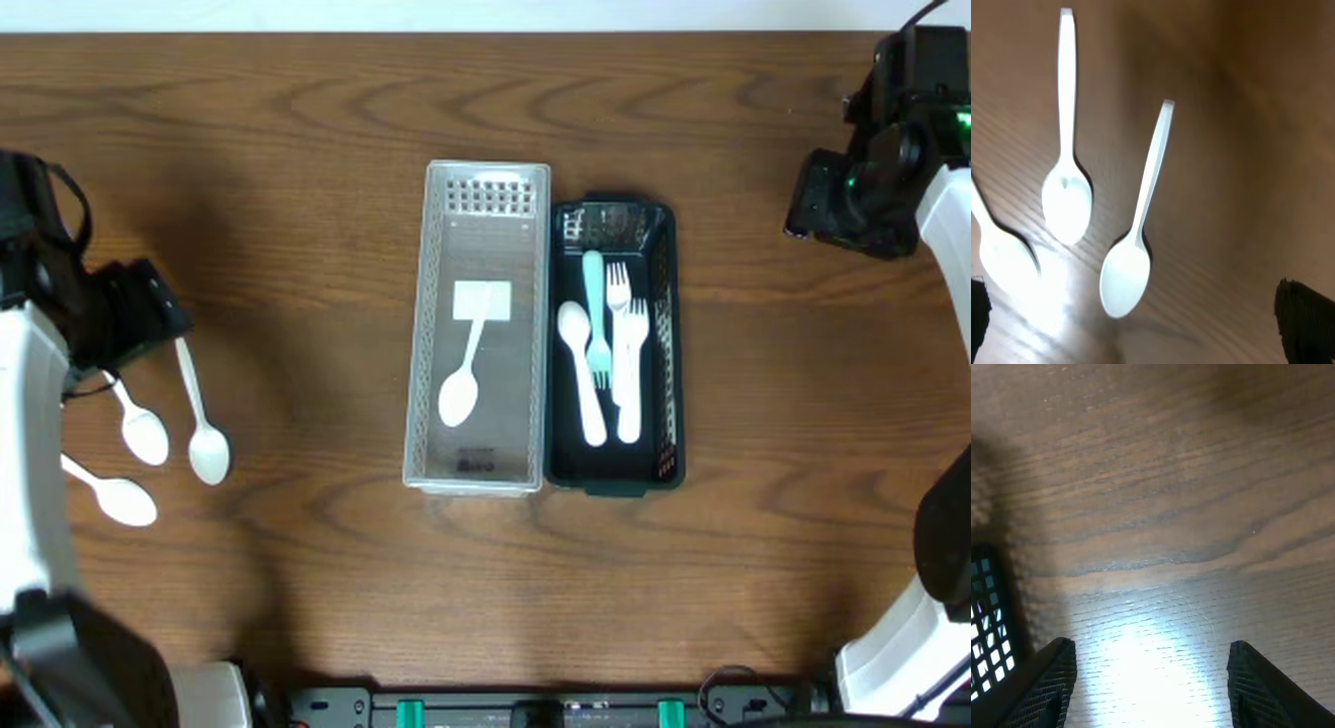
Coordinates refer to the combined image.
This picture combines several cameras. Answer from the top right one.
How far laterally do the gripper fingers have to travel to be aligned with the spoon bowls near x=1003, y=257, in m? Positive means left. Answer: 0.098
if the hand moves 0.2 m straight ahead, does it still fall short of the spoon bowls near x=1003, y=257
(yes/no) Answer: No.
